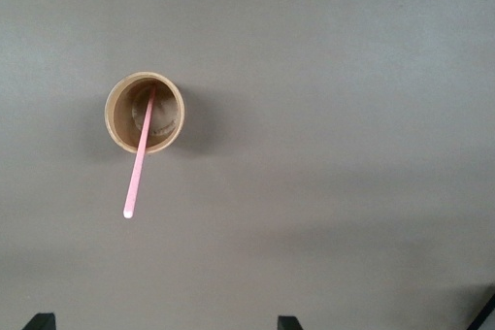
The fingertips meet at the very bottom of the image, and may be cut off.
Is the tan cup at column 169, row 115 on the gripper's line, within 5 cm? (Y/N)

N

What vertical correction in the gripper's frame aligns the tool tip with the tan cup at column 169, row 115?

Up by 11.5 cm.

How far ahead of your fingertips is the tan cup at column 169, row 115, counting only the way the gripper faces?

About 34.0 cm.

